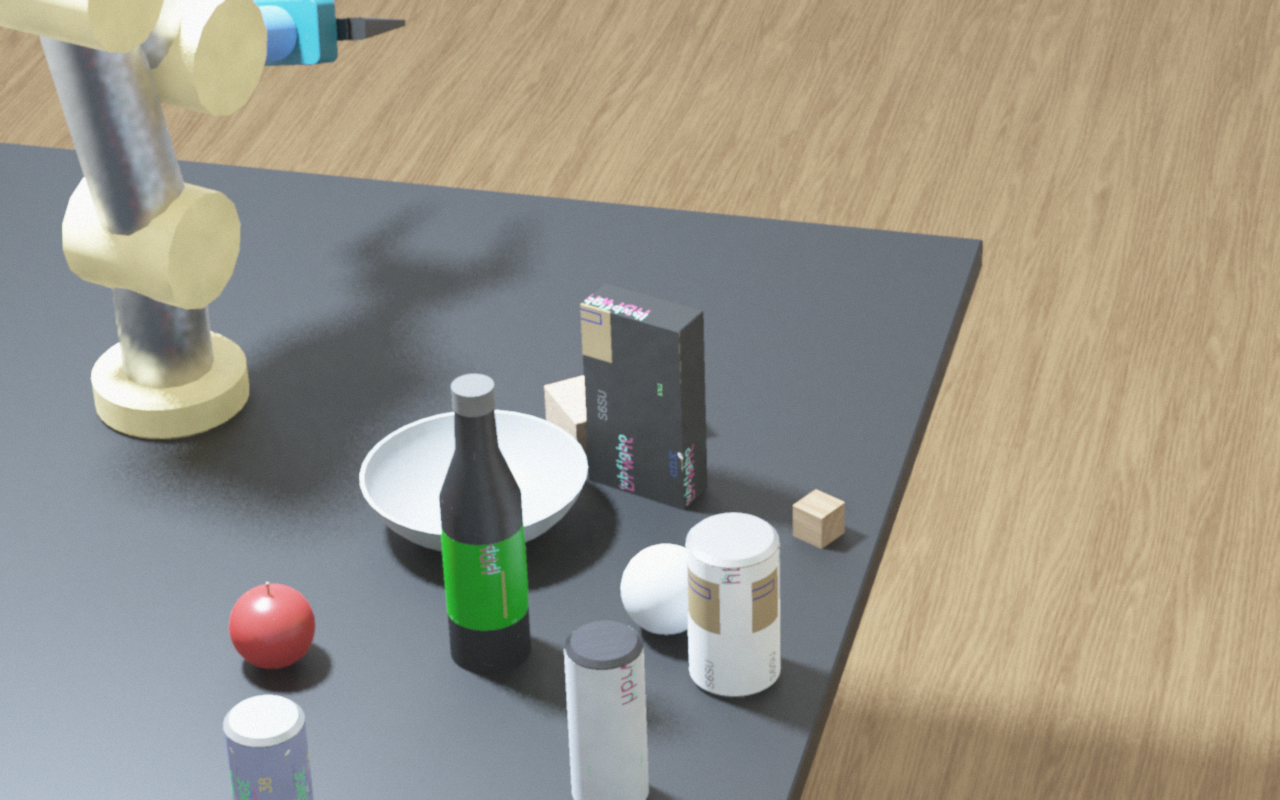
Estimate the camera's range to the bottle at column 483, row 540.
7.4 feet
Which one is less deep in the scene, the cube at column 818, row 519 or the point at column 1035, row 240?
the cube at column 818, row 519
Could you estimate how far the can at column 733, row 605 is from the camera?
7.3 feet
